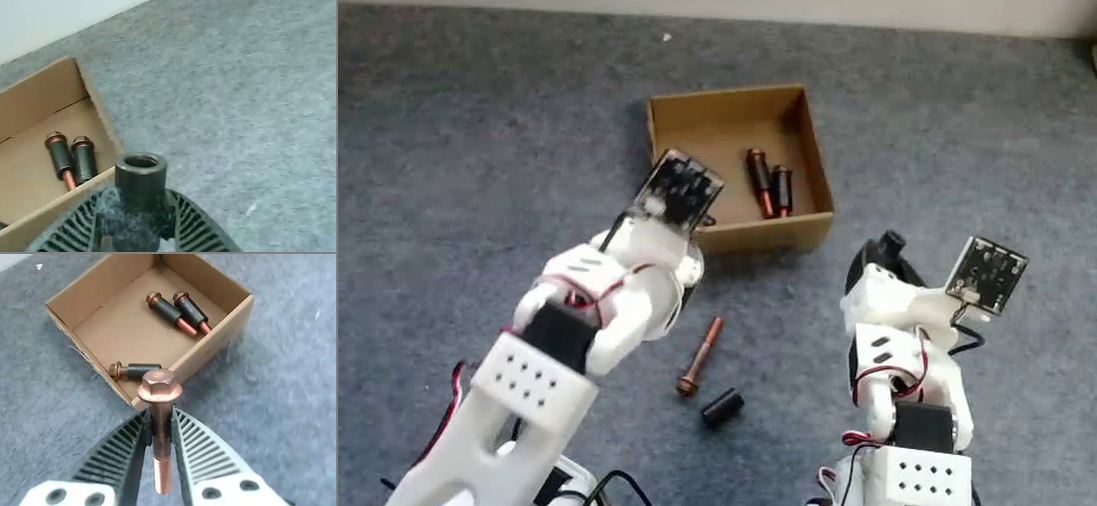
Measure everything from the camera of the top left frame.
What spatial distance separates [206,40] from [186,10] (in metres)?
0.07

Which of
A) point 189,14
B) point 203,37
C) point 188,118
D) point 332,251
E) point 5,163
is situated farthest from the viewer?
point 189,14

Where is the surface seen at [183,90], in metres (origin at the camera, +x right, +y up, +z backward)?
(0.015, 0.034, -0.303)

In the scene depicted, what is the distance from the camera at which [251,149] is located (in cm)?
24.4

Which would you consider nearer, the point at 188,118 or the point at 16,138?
the point at 188,118

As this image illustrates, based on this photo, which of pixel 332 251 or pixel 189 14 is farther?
pixel 189 14

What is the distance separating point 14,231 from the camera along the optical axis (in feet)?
0.65

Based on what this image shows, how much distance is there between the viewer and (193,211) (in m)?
0.11

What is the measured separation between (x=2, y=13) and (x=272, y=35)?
0.32 metres

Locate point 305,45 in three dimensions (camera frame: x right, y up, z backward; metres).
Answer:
(0.125, 0.073, -0.295)

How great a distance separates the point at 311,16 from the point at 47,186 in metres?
0.30

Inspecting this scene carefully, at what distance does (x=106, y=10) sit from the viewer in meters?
0.42

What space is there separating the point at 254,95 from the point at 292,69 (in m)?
0.04

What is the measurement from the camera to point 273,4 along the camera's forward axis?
0.34 meters

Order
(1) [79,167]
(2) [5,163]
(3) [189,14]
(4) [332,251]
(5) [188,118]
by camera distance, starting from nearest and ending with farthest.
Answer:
1. (4) [332,251]
2. (1) [79,167]
3. (5) [188,118]
4. (2) [5,163]
5. (3) [189,14]

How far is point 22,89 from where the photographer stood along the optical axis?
29.8cm

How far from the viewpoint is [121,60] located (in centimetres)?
36.1

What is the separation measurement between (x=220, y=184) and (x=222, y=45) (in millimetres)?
158

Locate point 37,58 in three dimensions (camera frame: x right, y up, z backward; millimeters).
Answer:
(-174, 90, -416)

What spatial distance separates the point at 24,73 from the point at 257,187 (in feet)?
1.07

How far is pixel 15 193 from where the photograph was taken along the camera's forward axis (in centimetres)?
28.0

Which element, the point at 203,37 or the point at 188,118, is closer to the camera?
the point at 188,118

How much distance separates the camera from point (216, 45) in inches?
12.98
